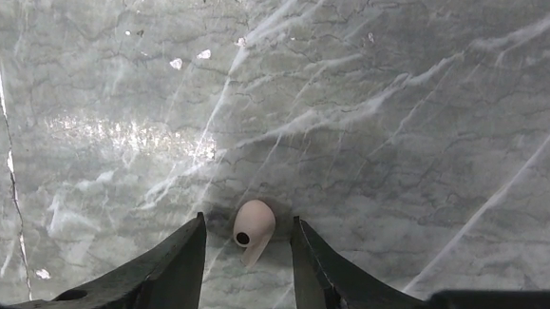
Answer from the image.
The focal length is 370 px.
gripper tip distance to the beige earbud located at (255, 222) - 1.0 cm
